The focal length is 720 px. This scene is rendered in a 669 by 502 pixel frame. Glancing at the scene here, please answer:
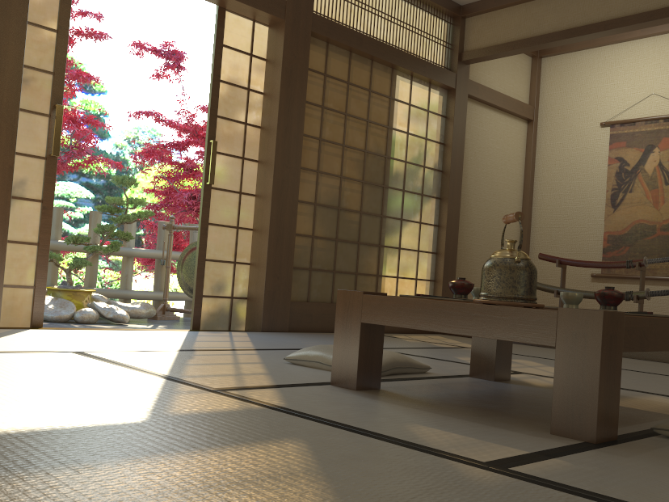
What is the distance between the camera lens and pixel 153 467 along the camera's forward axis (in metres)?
1.32

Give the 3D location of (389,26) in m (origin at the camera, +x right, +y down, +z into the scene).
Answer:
(0.46, -1.88, 6.03)

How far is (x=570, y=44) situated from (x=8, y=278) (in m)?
5.79

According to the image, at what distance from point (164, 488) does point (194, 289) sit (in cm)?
372

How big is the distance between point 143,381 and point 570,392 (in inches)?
52.1

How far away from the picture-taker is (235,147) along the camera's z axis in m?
5.08

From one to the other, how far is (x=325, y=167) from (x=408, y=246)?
118cm

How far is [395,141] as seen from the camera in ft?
20.1

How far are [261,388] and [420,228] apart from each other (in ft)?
13.6

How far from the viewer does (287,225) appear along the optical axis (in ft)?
16.9

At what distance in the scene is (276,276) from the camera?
5.10 metres

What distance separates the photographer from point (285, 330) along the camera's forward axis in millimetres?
5167

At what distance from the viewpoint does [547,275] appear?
7.31 metres

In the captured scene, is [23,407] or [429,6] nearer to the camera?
[23,407]

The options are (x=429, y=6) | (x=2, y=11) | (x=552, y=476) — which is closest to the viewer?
(x=552, y=476)

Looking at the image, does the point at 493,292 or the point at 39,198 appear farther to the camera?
the point at 39,198

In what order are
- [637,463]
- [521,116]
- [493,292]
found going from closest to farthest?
[637,463] → [493,292] → [521,116]

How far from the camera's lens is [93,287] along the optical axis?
705 centimetres

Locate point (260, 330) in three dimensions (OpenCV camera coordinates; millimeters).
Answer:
(-520, 557, 5017)

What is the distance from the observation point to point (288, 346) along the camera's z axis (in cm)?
404

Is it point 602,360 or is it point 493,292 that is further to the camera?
point 493,292

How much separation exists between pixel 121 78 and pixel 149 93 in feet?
1.53

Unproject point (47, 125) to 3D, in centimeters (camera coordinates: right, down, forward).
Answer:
(-167, -73, 413)
